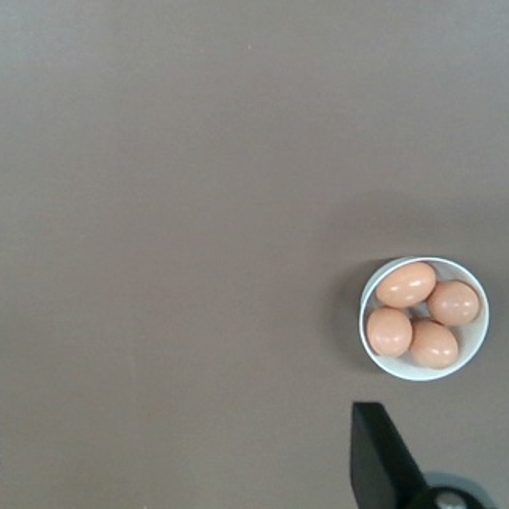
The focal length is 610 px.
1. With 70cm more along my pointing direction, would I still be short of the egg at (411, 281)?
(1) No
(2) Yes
1
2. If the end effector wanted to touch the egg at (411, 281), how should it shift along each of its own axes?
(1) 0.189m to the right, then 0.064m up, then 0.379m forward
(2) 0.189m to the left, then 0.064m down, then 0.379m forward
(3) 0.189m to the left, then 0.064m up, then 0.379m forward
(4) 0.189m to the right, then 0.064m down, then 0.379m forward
4
